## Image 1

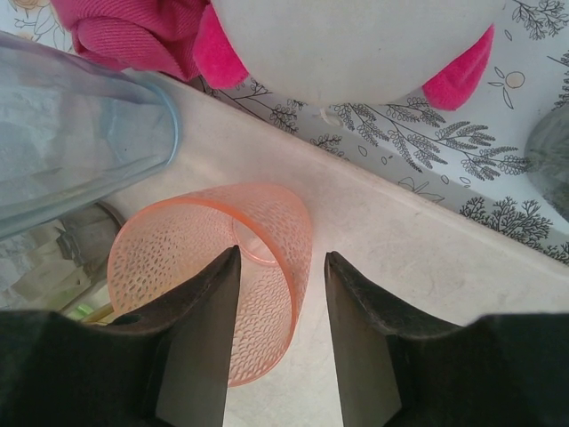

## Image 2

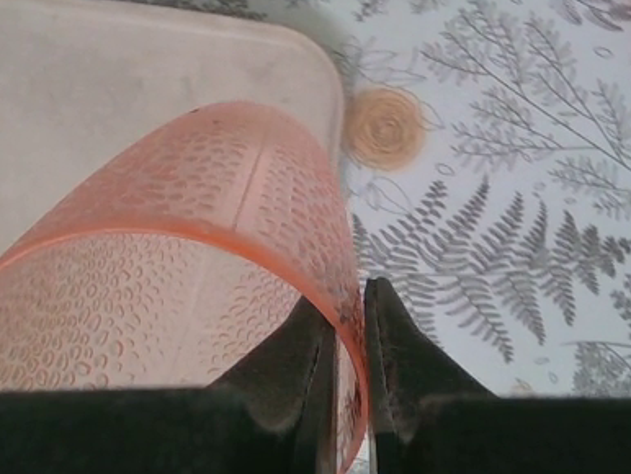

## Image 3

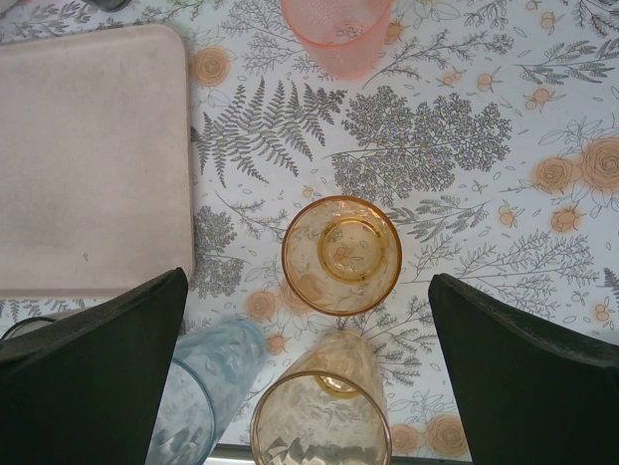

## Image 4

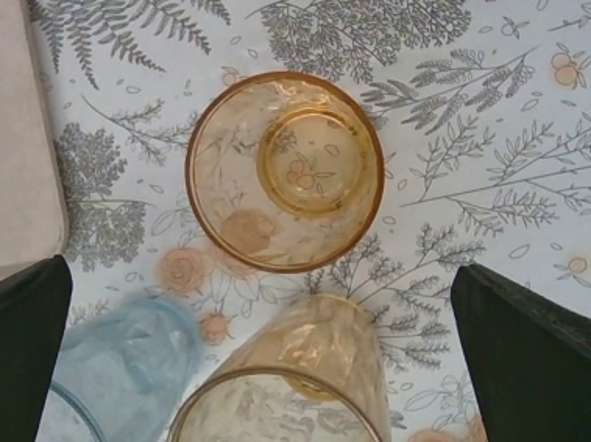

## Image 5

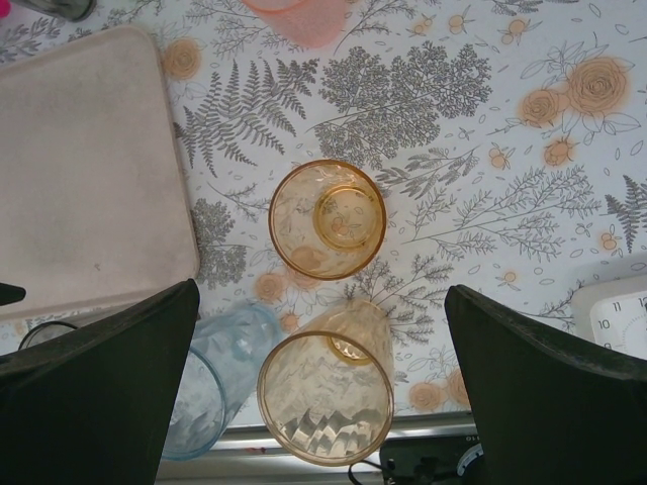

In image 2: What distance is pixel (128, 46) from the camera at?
The depth of pixel (128, 46) is 30.5 centimeters.
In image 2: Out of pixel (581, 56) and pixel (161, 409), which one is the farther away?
Depth comparison of pixel (581, 56) and pixel (161, 409): the farther is pixel (581, 56).
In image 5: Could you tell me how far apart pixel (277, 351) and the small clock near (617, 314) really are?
The small clock near (617, 314) lies at a distance from pixel (277, 351) of about 25.1 centimeters.
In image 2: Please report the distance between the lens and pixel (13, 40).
The range from the camera to pixel (13, 40) is 31.2 centimeters.
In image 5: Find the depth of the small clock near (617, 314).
The distance from the camera to the small clock near (617, 314) is 29.2 centimeters.
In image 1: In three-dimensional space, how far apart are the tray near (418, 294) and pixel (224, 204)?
Straight-line distance, the tray near (418, 294) to pixel (224, 204): 14.7 centimeters.
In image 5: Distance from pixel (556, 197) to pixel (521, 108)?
A straight line from pixel (521, 108) to pixel (556, 197) would be 7.8 centimeters long.
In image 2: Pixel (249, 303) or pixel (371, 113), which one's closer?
Between pixel (371, 113) and pixel (249, 303), the lens is nearest to pixel (249, 303).
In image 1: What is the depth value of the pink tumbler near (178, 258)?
The distance from the camera to the pink tumbler near (178, 258) is 17.1 centimeters.
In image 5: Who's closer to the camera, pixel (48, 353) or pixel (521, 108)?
Between pixel (48, 353) and pixel (521, 108), the one that comes first in depth is pixel (48, 353).
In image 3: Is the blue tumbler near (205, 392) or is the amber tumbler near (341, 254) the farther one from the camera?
Checking the blue tumbler near (205, 392) against the amber tumbler near (341, 254), the farther from the camera turns out to be the amber tumbler.
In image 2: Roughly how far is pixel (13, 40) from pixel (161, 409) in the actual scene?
Measured point to point, pixel (13, 40) and pixel (161, 409) are 32.4 centimeters apart.
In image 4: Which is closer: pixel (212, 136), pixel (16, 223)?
In the depth comparison of pixel (212, 136) and pixel (16, 223), the closer one is pixel (212, 136).
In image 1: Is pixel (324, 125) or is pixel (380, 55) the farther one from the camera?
Of pixel (324, 125) and pixel (380, 55), the more remote from the camera is pixel (324, 125).
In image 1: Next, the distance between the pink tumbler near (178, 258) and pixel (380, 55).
distance from the pink tumbler near (178, 258) to pixel (380, 55) is roughly 12.6 centimeters
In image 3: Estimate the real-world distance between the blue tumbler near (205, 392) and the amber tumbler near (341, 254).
The distance from the blue tumbler near (205, 392) to the amber tumbler near (341, 254) is 17.0 centimeters.
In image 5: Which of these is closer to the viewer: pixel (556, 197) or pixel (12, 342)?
Pixel (556, 197) and pixel (12, 342) differ in depth, and the closer of them is pixel (556, 197).
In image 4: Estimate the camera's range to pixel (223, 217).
Along the camera's viewing axis, pixel (223, 217) is 27.8 centimeters out.
